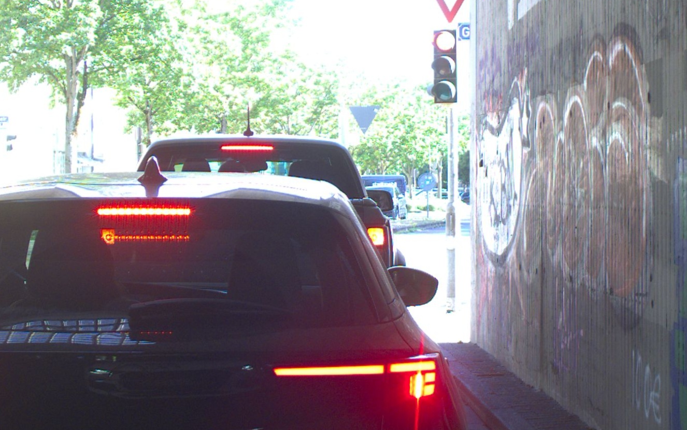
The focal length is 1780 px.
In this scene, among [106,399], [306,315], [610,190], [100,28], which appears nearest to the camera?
[106,399]

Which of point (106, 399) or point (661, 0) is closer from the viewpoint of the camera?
point (106, 399)

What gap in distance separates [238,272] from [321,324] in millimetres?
289

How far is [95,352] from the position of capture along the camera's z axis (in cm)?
437

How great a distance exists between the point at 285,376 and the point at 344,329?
26 centimetres

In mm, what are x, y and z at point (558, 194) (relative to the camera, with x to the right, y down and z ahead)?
(1433, -138, 11882)

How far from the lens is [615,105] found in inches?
391

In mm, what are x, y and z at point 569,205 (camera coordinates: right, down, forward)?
(1452, -59, 11425)

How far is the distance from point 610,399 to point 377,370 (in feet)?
19.3

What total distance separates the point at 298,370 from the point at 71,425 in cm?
56

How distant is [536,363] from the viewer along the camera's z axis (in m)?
12.8

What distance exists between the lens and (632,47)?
9446 mm

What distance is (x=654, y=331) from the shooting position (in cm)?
887

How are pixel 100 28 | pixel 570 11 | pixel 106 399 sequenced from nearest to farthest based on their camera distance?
1. pixel 106 399
2. pixel 570 11
3. pixel 100 28

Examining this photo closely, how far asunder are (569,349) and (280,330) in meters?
7.33

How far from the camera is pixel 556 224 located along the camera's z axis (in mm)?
11989

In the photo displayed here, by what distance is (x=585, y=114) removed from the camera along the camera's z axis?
10.9 metres

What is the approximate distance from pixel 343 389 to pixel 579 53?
272 inches

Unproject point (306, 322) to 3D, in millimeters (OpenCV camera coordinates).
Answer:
(-95, 275, 4588)

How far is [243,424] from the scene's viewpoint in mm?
4314

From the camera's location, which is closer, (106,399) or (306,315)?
(106,399)

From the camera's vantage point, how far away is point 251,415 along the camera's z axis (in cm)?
450

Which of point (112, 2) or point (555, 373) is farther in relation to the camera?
point (112, 2)
